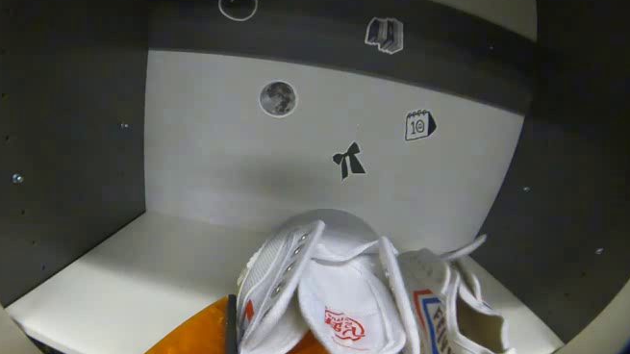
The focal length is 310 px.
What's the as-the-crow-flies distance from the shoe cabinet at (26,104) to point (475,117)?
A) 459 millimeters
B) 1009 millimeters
A
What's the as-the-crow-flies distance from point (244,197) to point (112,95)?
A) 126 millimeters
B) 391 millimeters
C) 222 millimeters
C
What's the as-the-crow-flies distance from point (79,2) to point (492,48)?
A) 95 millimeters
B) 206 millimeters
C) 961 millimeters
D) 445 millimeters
D
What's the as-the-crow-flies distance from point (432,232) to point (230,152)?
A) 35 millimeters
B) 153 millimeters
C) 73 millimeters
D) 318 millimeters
D
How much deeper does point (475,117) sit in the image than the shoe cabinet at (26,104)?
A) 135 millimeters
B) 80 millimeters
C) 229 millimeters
C
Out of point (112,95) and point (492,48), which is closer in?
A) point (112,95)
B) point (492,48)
A
